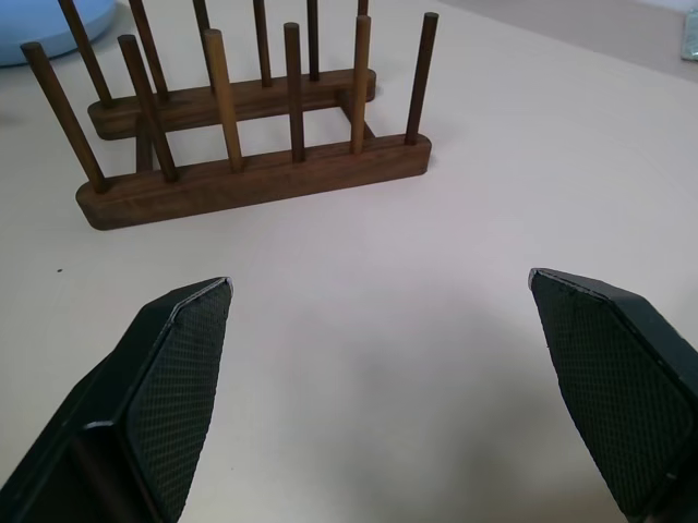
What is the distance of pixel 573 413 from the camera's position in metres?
0.084

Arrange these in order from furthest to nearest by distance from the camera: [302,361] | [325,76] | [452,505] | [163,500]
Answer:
[325,76]
[302,361]
[452,505]
[163,500]

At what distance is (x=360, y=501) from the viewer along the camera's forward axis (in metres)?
0.156

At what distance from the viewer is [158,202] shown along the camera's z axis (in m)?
0.244

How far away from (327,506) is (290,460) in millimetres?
21

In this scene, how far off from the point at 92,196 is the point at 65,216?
3.4cm

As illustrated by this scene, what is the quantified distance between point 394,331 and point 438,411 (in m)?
0.041

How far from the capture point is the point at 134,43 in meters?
0.193

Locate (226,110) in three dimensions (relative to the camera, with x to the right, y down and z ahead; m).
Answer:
(-0.059, -0.078, 0.218)

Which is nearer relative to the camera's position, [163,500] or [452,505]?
[163,500]

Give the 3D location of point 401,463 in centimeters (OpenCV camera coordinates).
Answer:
(2.3, 7.7, 16.5)

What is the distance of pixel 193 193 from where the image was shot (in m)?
0.247

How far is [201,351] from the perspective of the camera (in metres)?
0.082

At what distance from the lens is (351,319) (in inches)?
8.07

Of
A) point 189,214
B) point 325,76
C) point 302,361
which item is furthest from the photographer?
point 325,76

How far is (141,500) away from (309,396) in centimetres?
12.3

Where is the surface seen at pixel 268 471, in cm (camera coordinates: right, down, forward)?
(-2.8, 7.9, 16.2)

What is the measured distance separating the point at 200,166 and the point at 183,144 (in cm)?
6.5

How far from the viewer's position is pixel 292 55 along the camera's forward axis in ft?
0.704

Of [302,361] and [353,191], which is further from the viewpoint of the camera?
[353,191]

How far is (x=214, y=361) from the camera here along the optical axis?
90mm

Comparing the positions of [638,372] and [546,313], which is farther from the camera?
[546,313]
